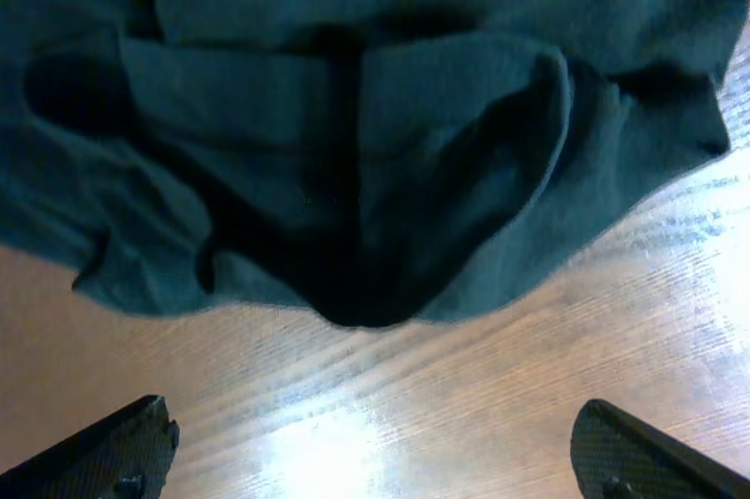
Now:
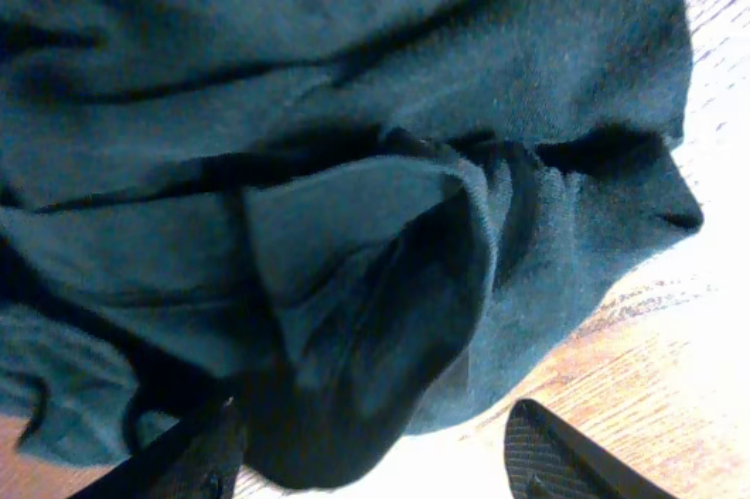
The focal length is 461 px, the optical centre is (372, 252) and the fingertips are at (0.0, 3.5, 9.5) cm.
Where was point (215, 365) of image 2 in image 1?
[288, 219]
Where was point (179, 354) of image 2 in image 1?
[256, 203]
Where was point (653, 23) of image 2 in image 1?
out of view
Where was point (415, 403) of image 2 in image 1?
[464, 265]
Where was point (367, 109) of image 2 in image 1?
[473, 4]
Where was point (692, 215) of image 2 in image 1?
[720, 143]
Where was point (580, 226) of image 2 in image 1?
[624, 146]
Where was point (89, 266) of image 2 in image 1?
[200, 105]
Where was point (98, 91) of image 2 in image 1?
out of view
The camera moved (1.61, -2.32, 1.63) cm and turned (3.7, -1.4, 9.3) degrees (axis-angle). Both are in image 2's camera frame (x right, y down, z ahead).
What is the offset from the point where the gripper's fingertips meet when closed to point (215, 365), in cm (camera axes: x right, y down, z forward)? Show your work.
Same point in image 1: (288, 219)
Lens distortion: small
With the camera's turn undone = (288, 219) rotated by (-3.7, 1.4, -9.3) degrees = (298, 262)
Disparity in y = 262 - 365 = -103 px
Pixels from centre = 262 - 252 = 10 px
Depth = (focal length * move down - pixels from centre * move ahead) / disparity = (461 * (-2.32) - 10 * 1.63) / (-103) = (-1069.52 - 16.3) / (-103) = -1085.82 / (-103) = 10.5 cm
Right of the camera = (x - centre x) * depth / focal length = (215 - 372) * 10.5 / 461 = -3.6 cm
Down from the camera = (y - centre y) * depth / focal length = (365 - 252) * 10.5 / 461 = 2.6 cm
From the fingertips = (right, down, depth) - fingertips = (-3.6, 2.6, 10.5) - (0.0, 3.5, 9.5) = (-3.6, -0.9, 1.0) cm
Between the fingers? maybe
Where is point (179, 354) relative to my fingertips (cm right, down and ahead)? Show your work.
Same point in image 1: (256, 203)
Lens distortion: small
With the camera's turn undone = (256, 203) rotated by (-3.7, 1.4, -9.3) degrees = (264, 251)
Disparity in y = 251 - 354 = -103 px
Pixels from centre = 251 - 252 = -1 px
Depth = (focal length * move down - pixels from centre * move ahead) / disparity = (461 * (-2.32) - (-1) * 1.63) / (-103) = (-1069.52 - (-1.63)) / (-103) = -1067.89 / (-103) = 10.4 cm
Right of the camera = (x - centre x) * depth / focal length = (179 - 372) * 10.4 / 461 = -4.4 cm
Down from the camera = (y - centre y) * depth / focal length = (354 - 252) * 10.4 / 461 = 2.3 cm
From the fingertips = (right, down, depth) - fingertips = (-4.4, 2.3, 10.4) - (0.0, 3.5, 9.5) = (-4.4, -1.2, 0.9) cm
Between the fingers? maybe
